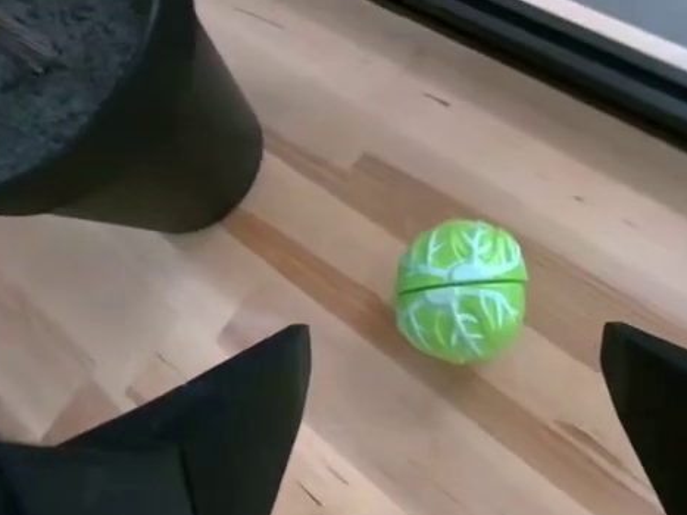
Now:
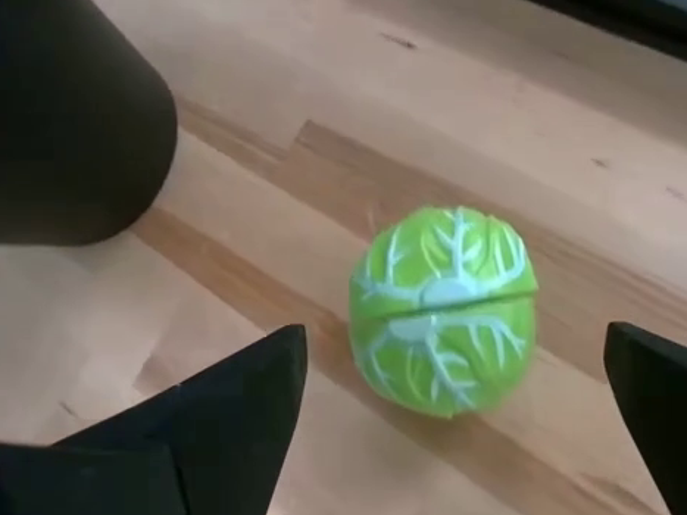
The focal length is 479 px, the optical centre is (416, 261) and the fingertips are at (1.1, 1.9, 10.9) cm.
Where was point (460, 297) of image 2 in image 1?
[475, 277]
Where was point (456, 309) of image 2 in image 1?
[472, 284]
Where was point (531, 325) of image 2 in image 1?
[522, 303]
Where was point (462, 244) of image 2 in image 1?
[478, 243]
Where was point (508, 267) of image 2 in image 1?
[508, 260]
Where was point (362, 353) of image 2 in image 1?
[403, 314]
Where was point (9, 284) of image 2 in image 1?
[117, 259]
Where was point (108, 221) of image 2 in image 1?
[203, 215]
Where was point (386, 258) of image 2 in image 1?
[427, 248]
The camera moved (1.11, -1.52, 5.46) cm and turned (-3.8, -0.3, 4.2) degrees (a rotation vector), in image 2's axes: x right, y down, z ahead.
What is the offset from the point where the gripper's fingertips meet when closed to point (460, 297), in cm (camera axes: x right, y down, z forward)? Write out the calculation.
In image 1: (475, 277)
Lens distortion: small
With the camera's turn undone = (475, 277) rotated by (3.8, 0.3, -4.2) degrees = (477, 241)
Parallax in y = 241 - 297 = -56 px
Pixels from centre = 241 - 261 = -20 px
Depth = (focal length · move down - pixels from centre · move ahead) / parallax = (479 · (-1.52) - (-20) · 5.46) / (-56) = (-728.08 - (-109.2)) / (-56) = -618.88 / (-56) = 11.1 cm
Right of the camera = (x - centre x) · depth / focal length = (460 - 416) · 11.1 / 479 = 1.0 cm
Down from the camera = (y - centre y) · depth / focal length = (297 - 261) · 11.1 / 479 = 0.8 cm
Offset = (right, down, depth) - fingertips = (1.0, 0.8, 11.1) - (1.1, 1.9, 10.9) = (-0.1, -1.1, 0.2) cm
Between the fingers? maybe
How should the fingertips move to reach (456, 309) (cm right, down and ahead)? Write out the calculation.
In image 1: (472, 284)
Lens distortion: small
With the camera's turn undone = (472, 284) rotated by (3.8, 0.3, -4.2) degrees = (475, 248)
Parallax in y = 248 - 309 = -61 px
Pixels from centre = 248 - 261 = -13 px
Depth = (focal length · move down - pixels from centre · move ahead) / parallax = (479 · (-1.52) - (-13) · 5.46) / (-61) = (-728.08 - (-70.98)) / (-61) = -657.1 / (-61) = 10.8 cm
Right of the camera = (x - centre x) · depth / focal length = (456 - 416) · 10.8 / 479 = 0.9 cm
Down from the camera = (y - centre y) · depth / focal length = (309 - 261) · 10.8 / 479 = 1.1 cm
Offset = (right, down, depth) - fingertips = (0.9, 1.1, 10.8) - (1.1, 1.9, 10.9) = (-0.2, -0.8, -0.1) cm
Between the fingers? yes
